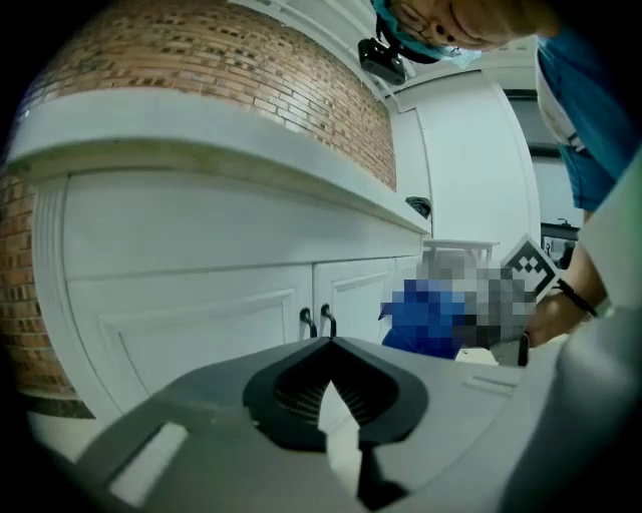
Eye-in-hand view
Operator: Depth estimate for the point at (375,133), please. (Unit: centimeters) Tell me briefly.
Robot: Somewhere near 113.1 centimetres.
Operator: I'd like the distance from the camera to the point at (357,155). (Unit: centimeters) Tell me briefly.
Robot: That's 97.4 centimetres.
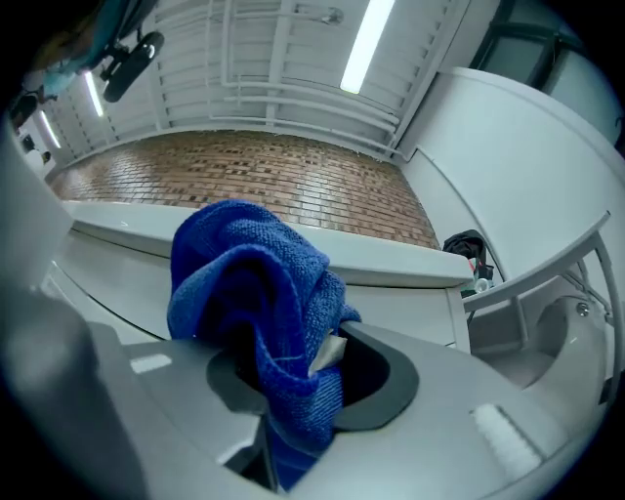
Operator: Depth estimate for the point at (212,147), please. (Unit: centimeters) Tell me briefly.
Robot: Somewhere near 103.0 centimetres.
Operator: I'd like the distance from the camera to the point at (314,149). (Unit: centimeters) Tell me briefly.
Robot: That's 129.5 centimetres.
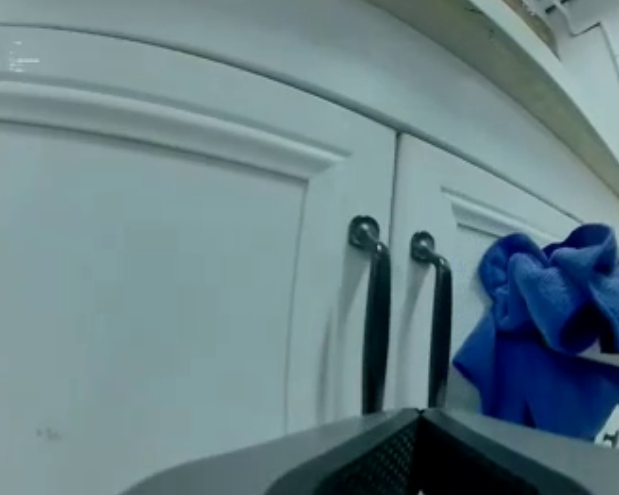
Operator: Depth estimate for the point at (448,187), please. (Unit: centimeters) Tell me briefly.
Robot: Somewhere near 17.0 centimetres.
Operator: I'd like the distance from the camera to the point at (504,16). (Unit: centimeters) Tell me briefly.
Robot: That's 15.3 centimetres.
